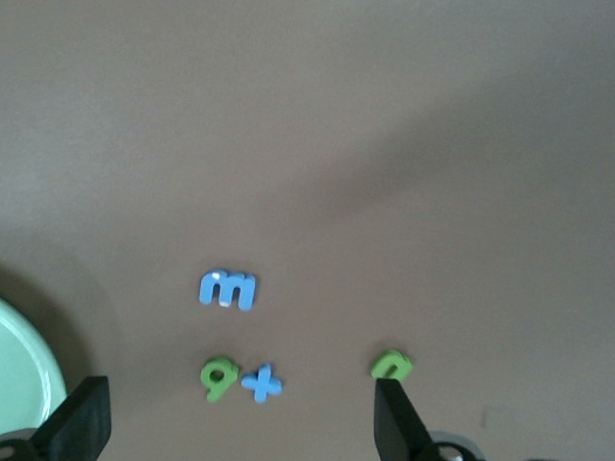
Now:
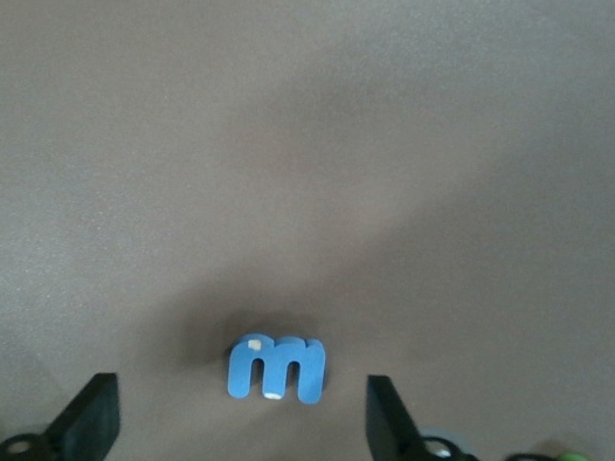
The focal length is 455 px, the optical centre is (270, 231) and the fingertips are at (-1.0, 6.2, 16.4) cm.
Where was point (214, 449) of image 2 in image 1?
[189, 331]
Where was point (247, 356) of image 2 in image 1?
[211, 282]
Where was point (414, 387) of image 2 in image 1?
[307, 306]
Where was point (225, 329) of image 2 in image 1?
[199, 266]
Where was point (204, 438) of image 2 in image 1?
[183, 325]
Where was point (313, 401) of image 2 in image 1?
[247, 309]
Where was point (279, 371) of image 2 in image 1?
[229, 291]
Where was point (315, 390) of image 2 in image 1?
[248, 303]
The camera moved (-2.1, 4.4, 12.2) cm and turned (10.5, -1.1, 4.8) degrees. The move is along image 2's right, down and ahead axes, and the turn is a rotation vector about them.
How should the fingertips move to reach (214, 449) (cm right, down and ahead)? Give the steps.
Match in image 1: (189, 331)
Lens distortion: small, but the parallax is too slight for a reliable depth
Depth ≈ 18.6 cm
Right of the camera = (x − centre x) × depth ÷ focal length = (214 − 270) × 18.6 ÷ 455 = -2.3 cm
Down from the camera = (y − centre y) × depth ÷ focal length = (449 − 231) × 18.6 ÷ 455 = 8.9 cm
From the fingertips = (right, down, depth) − fingertips = (-2.3, 8.9, 18.6) − (-1.0, 6.2, 16.4) = (-1.3, 2.7, 2.2) cm
If I closed now, would that point be between the fingertips? no
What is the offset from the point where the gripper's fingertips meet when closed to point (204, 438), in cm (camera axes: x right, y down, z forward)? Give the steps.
Match in image 1: (183, 325)
Lens distortion: small, but the parallax is too slight for a reliable depth
Depth ≈ 18.5 cm
Right of the camera = (x − centre x) × depth ÷ focal length = (204 − 270) × 18.5 ÷ 455 = -2.7 cm
Down from the camera = (y − centre y) × depth ÷ focal length = (438 − 231) × 18.5 ÷ 455 = 8.4 cm
From the fingertips = (right, down, depth) − fingertips = (-2.7, 8.4, 18.5) − (-1.0, 6.2, 16.4) = (-1.7, 2.2, 2.1) cm
If I closed now, would that point be between the fingertips? no
